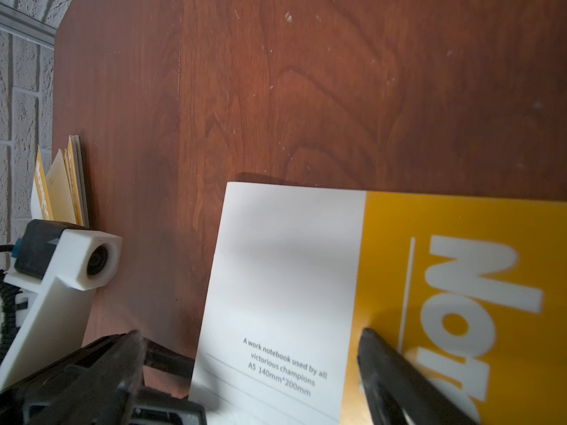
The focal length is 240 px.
From the camera, how far is the spot at (342, 17)?
About 107 mm.

Using depth, how far is the spot at (229, 38) from the spot at (256, 307)?
About 153 mm apart.

Now find how far the spot at (342, 17) is from the spot at (51, 19).
It's about 717 mm.

i need the depth for the spot at (357, 66)
It's roughly 103 mm from the lens.

Would you say the spot at (229, 38) or the spot at (51, 19) is farther from the camera?
The farther one is the spot at (51, 19).

